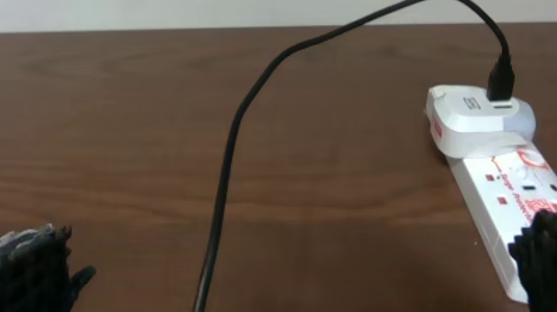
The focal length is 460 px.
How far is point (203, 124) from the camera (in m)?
0.428
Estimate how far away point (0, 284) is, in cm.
7.4
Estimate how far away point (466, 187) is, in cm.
32.9
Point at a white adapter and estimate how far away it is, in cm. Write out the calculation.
Pixel: (481, 128)
Edges: (465, 201), (546, 163)
Span in pixels = √((546 - 465)² + (201 - 163)²) = 89 px
Physical span ≈ 6.7 cm
Depth = focal length · physical span / span in pixels = 460 · 6.7 / 89 = 34.6 cm
